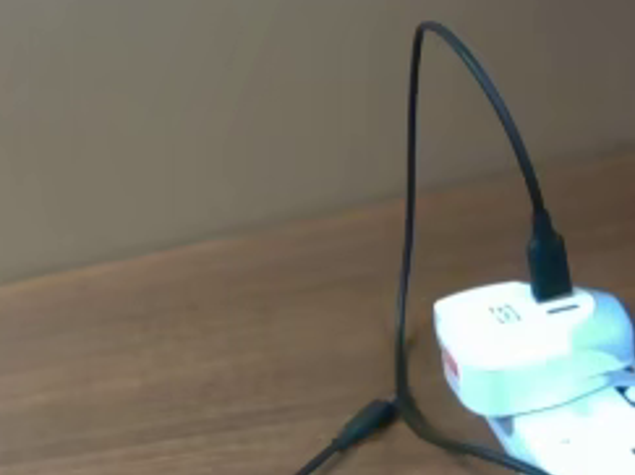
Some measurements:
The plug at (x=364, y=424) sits 0.404 meters from the camera.
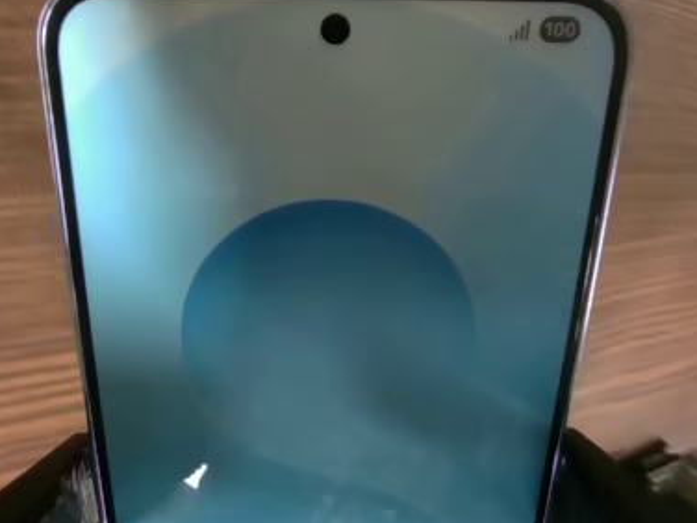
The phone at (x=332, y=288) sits 0.082 meters from the camera.
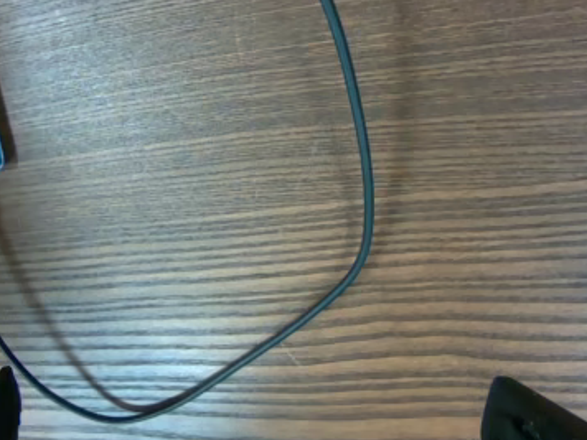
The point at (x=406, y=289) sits 0.231 meters from the camera.
